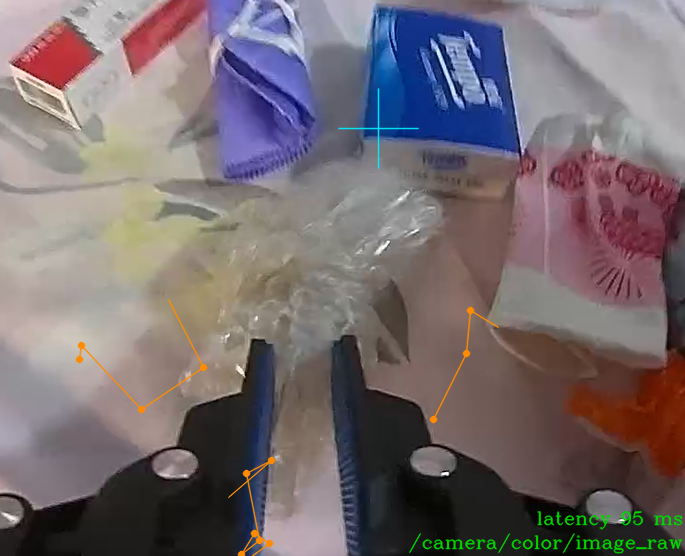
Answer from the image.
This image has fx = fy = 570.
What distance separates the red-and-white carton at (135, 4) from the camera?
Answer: approx. 21.2 centimeters
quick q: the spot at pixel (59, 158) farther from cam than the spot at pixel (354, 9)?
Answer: no
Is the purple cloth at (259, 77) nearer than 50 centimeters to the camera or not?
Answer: yes
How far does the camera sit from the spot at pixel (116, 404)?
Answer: approx. 16.0 centimeters
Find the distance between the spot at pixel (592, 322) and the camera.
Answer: approx. 13.6 centimeters
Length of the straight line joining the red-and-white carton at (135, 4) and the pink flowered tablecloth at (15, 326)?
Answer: approx. 14.4 centimeters
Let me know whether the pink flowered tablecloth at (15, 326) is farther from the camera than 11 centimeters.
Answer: yes
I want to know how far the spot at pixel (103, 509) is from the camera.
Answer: approx. 6.8 centimeters
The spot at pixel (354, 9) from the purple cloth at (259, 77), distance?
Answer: approx. 8.3 centimeters
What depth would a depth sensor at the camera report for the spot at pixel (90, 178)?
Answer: approx. 19.9 centimeters
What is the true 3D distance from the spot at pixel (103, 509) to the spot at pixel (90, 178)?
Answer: approx. 16.1 centimeters
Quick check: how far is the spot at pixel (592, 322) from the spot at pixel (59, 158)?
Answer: approx. 19.7 centimeters
